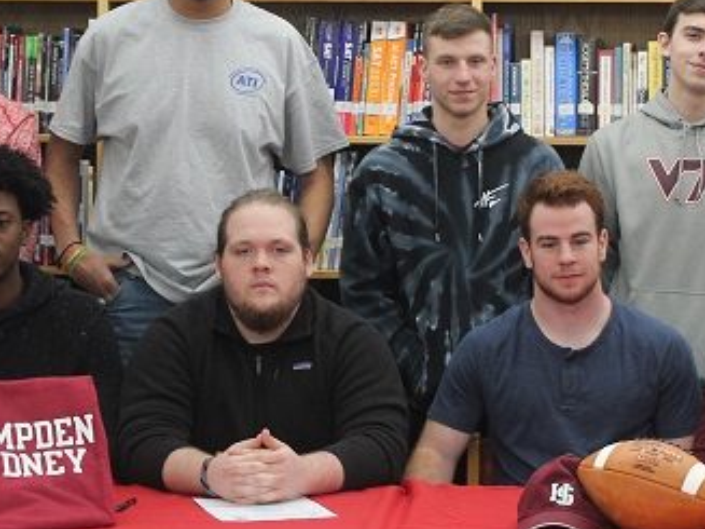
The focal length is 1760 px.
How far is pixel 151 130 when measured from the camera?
13.4 feet

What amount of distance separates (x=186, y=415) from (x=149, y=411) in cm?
7

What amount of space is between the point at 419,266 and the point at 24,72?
1.82 metres

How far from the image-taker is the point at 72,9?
17.6ft

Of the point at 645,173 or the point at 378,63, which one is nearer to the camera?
the point at 645,173

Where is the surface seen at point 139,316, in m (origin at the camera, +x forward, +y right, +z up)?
(4.06, -0.49, -0.12)

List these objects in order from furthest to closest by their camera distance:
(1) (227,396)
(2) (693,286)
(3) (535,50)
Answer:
(3) (535,50)
(2) (693,286)
(1) (227,396)

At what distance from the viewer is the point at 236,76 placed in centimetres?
411

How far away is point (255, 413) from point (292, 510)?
492 millimetres

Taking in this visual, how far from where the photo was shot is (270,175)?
13.8 feet

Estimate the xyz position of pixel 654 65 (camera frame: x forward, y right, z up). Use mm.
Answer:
(5080, 880, 578)

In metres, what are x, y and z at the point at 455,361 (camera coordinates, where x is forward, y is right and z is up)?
(3.47, 0.21, -0.19)

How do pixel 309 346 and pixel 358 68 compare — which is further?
pixel 358 68

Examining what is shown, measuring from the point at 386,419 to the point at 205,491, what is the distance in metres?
0.41

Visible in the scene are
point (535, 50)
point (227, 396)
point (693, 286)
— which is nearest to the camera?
point (227, 396)

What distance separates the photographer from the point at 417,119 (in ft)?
13.3

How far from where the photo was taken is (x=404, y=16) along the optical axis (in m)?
5.32

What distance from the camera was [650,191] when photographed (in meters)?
3.95

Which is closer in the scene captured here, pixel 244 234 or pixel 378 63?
pixel 244 234

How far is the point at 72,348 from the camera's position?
3.46 meters

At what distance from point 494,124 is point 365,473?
115 centimetres

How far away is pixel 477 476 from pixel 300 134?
4.10 feet

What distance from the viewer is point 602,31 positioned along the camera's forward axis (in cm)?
534
